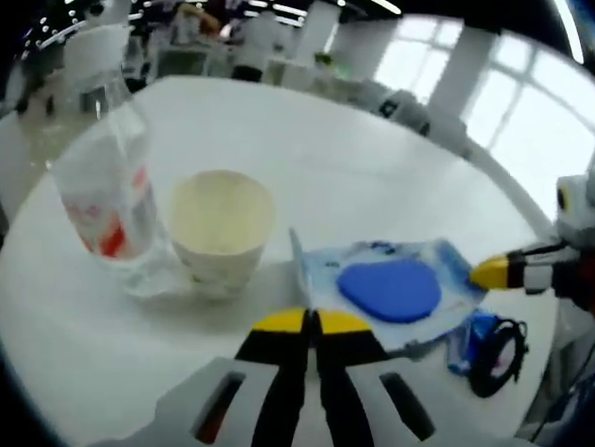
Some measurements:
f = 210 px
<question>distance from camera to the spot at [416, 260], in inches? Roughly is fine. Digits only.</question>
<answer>8</answer>
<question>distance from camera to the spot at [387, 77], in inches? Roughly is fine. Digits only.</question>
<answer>121</answer>
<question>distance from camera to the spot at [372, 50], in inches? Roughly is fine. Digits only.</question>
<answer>131</answer>
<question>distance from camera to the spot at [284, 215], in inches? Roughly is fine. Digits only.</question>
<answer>10</answer>
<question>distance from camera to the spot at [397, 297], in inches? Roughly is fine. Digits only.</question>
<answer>6</answer>
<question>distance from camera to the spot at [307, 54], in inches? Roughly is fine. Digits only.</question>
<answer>157</answer>
